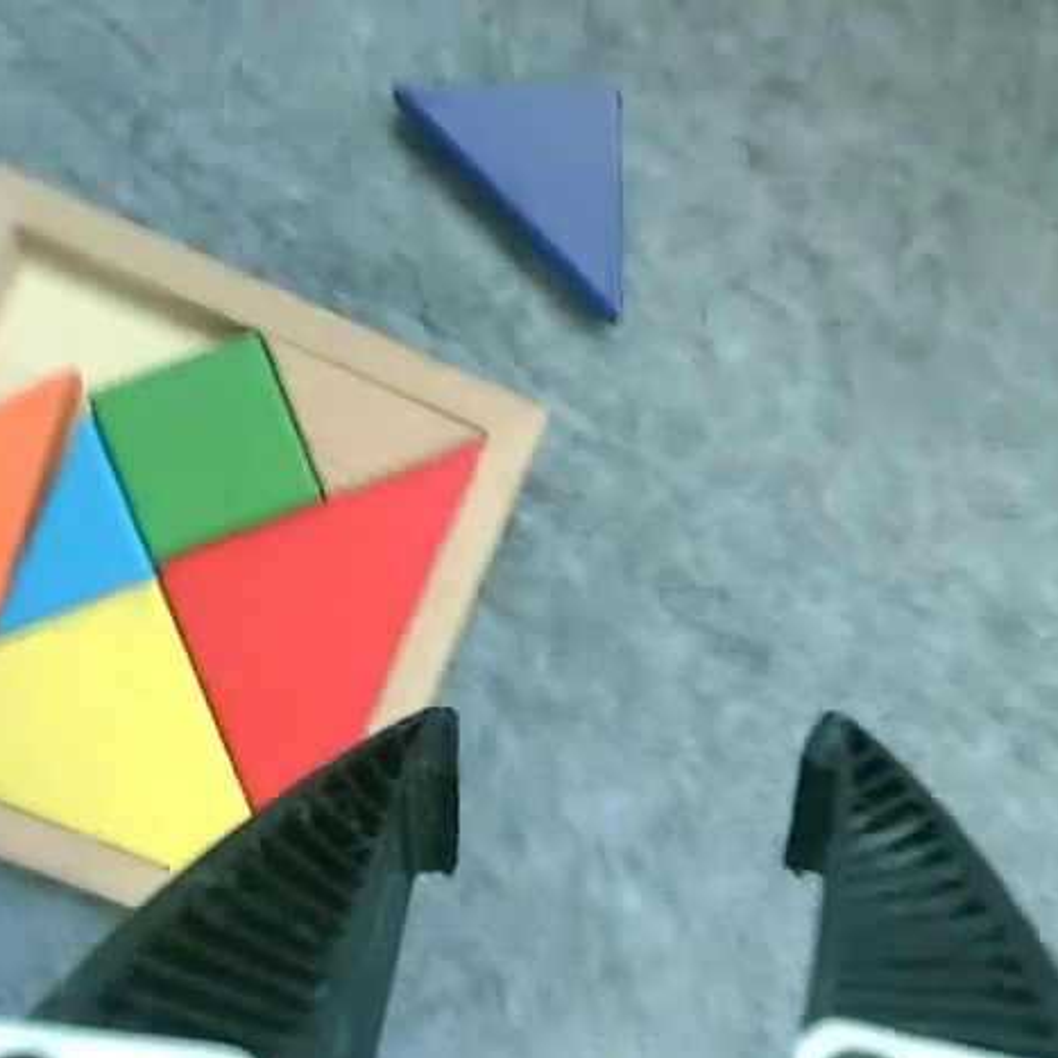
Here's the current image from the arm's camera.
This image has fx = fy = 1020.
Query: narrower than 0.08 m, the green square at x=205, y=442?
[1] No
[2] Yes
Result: [2] Yes
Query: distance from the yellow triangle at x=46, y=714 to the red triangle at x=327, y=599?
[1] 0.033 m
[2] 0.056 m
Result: [2] 0.056 m
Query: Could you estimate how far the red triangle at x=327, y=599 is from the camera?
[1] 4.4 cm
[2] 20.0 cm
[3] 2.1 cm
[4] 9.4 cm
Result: [2] 20.0 cm
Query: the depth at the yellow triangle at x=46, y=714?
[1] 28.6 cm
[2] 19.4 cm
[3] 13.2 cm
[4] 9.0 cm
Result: [2] 19.4 cm
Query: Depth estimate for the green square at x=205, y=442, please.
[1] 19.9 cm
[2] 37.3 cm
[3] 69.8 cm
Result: [1] 19.9 cm
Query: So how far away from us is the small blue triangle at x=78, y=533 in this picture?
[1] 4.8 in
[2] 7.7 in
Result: [2] 7.7 in
